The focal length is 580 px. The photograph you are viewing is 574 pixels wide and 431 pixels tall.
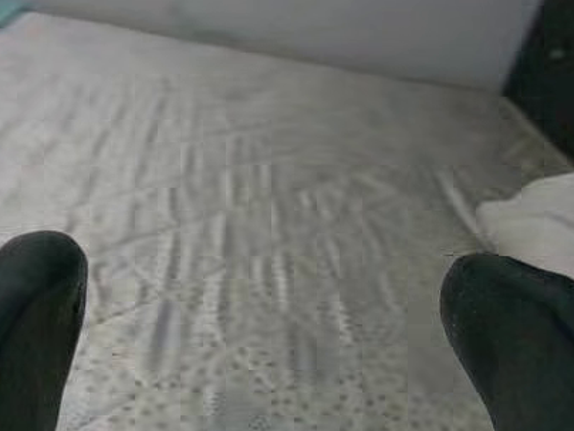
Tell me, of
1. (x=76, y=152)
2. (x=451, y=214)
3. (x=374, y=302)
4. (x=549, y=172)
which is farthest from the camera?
(x=549, y=172)

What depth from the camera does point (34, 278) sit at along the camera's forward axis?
0.077m

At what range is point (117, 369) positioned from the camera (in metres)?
0.526

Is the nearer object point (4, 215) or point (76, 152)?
point (4, 215)

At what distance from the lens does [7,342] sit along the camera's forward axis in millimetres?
66

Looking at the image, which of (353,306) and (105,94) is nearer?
(353,306)

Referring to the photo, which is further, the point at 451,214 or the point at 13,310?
the point at 451,214

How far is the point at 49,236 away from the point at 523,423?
3.01 inches

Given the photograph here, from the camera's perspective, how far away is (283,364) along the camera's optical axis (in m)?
0.583

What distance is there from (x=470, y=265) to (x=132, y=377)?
480 millimetres

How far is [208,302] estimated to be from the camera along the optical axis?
63.1 centimetres

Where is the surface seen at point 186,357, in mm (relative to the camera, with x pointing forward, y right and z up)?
(558, -98, -141)

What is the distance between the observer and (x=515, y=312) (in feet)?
0.282

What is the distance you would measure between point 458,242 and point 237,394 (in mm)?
463

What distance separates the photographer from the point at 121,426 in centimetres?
47.8

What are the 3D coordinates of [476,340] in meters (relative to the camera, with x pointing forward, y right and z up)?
(0.096, 0.031, -0.020)

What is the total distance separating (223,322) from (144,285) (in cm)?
9.9

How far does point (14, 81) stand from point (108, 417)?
0.711 meters

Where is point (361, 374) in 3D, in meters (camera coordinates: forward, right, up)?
(0.597, 0.077, -0.165)

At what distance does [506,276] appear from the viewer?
9.1 centimetres

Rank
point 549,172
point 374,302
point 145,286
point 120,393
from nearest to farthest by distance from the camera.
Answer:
point 120,393 < point 145,286 < point 374,302 < point 549,172

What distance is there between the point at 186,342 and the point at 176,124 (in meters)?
0.494

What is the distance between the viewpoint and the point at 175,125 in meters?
0.964
